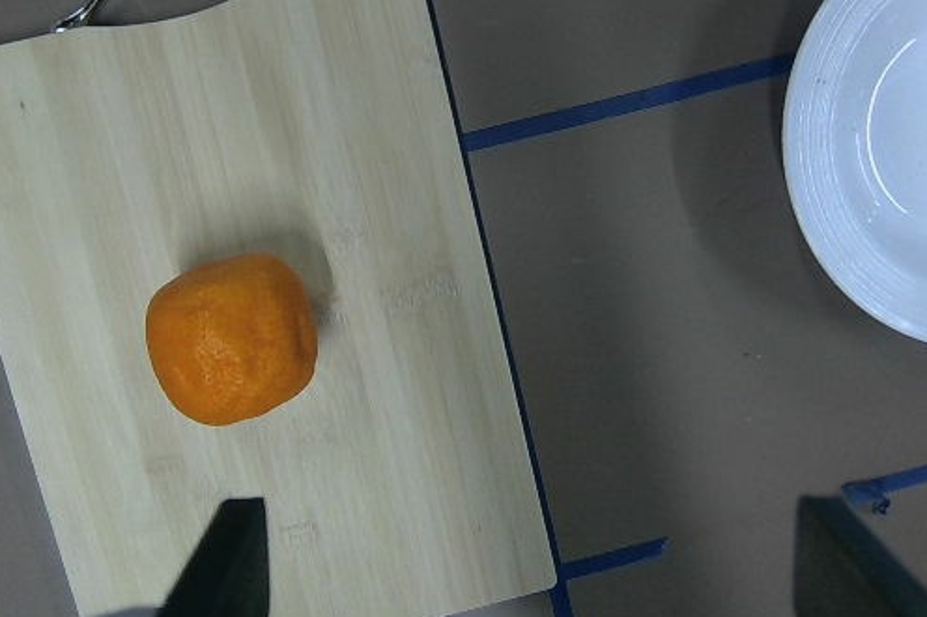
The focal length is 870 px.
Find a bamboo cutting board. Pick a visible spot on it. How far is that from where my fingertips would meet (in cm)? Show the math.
Where the fingertips would meet: at (524, 520), depth: about 16.0 cm
Bamboo cutting board: at (275, 120), depth: about 42.4 cm
Forward = object depth - fingertip depth = 42.4 - 16.0 = 26.4 cm
Right of the fingertips: about -10.1 cm
Down from the fingertips: about -10.1 cm
Total distance = sqrt(forward^2 + right^2 + down^2) = sqrt(26.4^2 + (-10.1)^2 + (-10.1)^2) = 30.0 cm
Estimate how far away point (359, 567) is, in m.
0.449
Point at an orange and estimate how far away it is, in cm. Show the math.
Pixel: (230, 326)
Edges: (153, 361), (313, 317)
Size in pixels = sqrt((313 - 153)^2 + (361 - 317)^2) = 166 px
Actual size: about 7.0 cm
Distance from the camera = focal length * actual size / size in pixels = 870 * 7.0 / 166 = 36.7 cm
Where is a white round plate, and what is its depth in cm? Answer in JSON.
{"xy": [920, 83], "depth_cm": 44.5}
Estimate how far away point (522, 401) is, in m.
0.454
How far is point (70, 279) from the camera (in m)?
0.425
